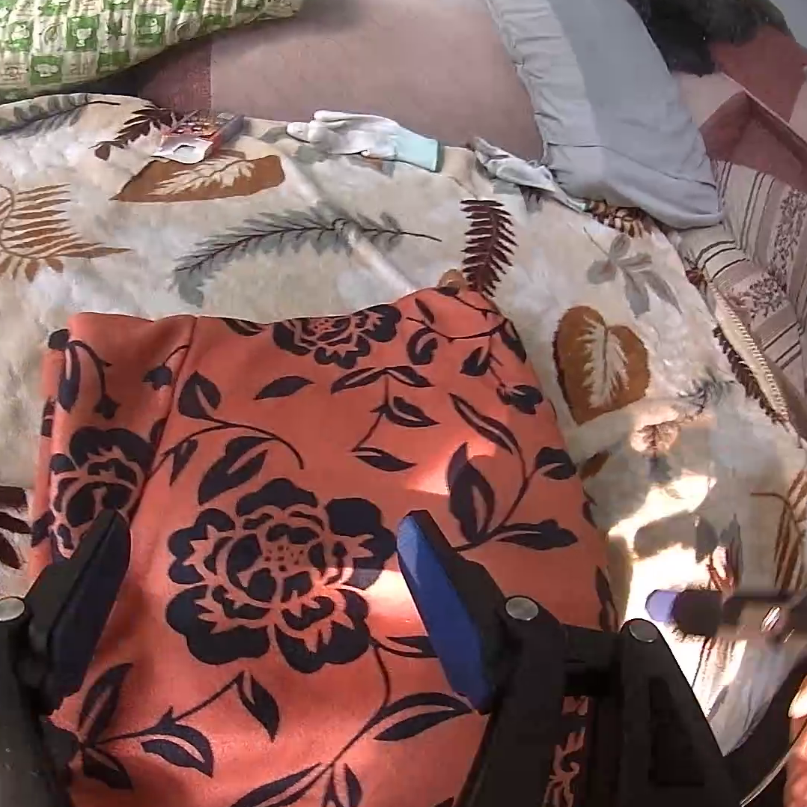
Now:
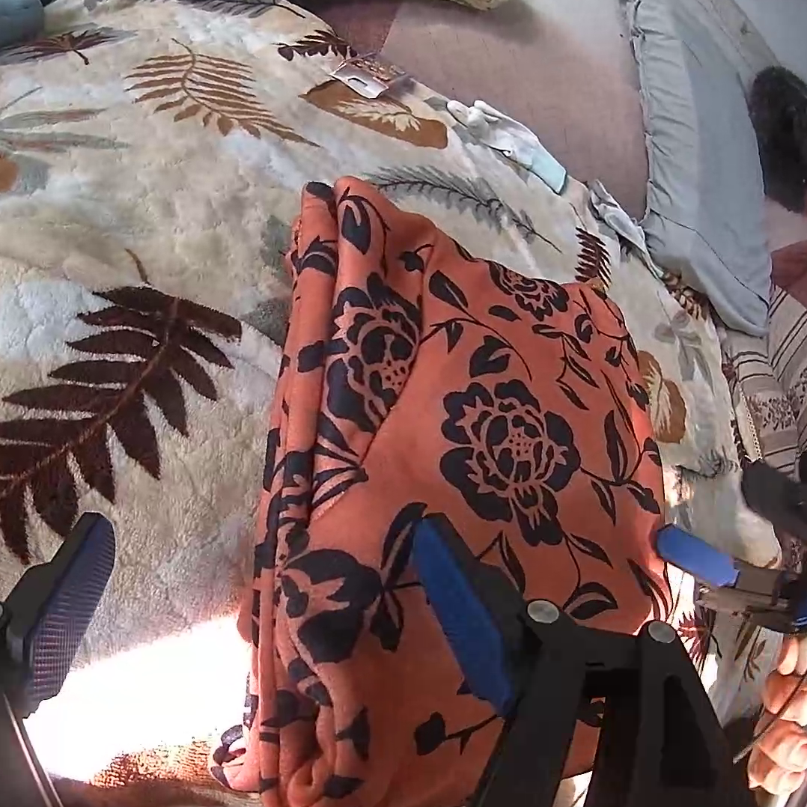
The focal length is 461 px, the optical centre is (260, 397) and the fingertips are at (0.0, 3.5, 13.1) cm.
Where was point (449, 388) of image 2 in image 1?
[173, 527]
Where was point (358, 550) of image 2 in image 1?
[61, 717]
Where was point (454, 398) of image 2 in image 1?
[180, 536]
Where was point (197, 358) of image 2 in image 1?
[3, 532]
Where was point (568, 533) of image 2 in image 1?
[381, 637]
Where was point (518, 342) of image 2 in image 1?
[290, 424]
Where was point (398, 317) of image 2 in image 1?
[111, 465]
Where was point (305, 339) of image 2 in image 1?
[37, 512]
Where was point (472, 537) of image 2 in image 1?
[196, 688]
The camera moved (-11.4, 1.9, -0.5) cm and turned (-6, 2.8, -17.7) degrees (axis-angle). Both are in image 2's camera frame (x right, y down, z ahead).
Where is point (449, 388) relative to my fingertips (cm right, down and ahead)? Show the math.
Match in image 1: (173, 527)
Lens distortion: small
With the camera's turn undone = (173, 527) rotated by (6, -2.8, 17.7) degrees = (124, 443)
Shift in x = 124 - 449 = -325 px
Pixels from centre = 124 - 260 = -136 px
Depth = (focal length * move right - pixels from centre * move ahead) / shift = (461 * (-11.4) - (-136) * (-0.5)) / (-325) = (-5255.4 - 68) / (-325) = -5323.4 / (-325) = 16.4 cm
Right of the camera ~ 7.2 cm
Down from the camera ~ -0.3 cm
From the fingertips = (right, down, depth) - fingertips = (7.2, -0.3, 16.4) - (0.0, 3.5, 13.1) = (7.2, -3.8, 3.3) cm
Is that point where the fingertips would close? no
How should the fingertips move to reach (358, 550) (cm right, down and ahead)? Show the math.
Match in image 1: (61, 717)
Lens distortion: too large to triangulate
Depth by eye ~ 11.5 cm
Right of the camera ~ 2.6 cm
Down from the camera ~ 4.0 cm
From the fingertips = (right, down, depth) - fingertips = (2.6, 4.0, 11.5) - (0.0, 3.5, 13.1) = (2.6, 0.5, -1.6) cm
Is that point where the fingertips would close? maybe
